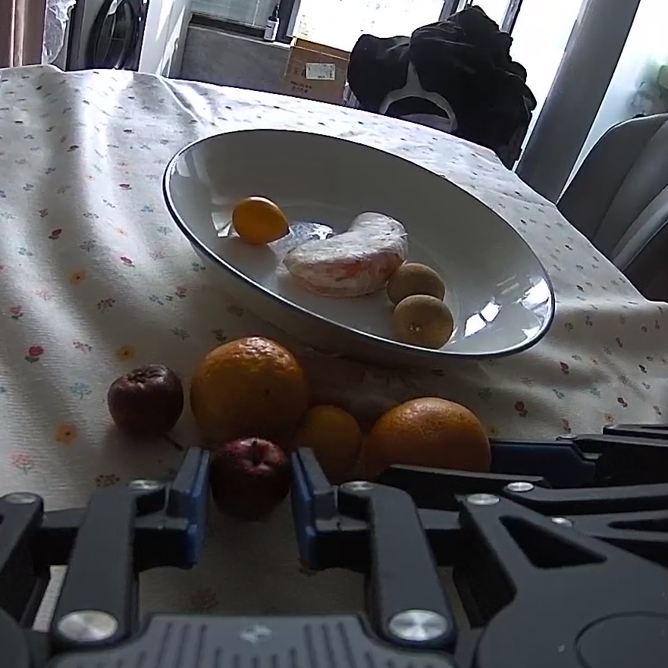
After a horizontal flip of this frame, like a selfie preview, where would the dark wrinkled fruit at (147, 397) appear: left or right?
right
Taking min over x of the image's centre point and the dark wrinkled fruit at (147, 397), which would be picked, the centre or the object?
the object
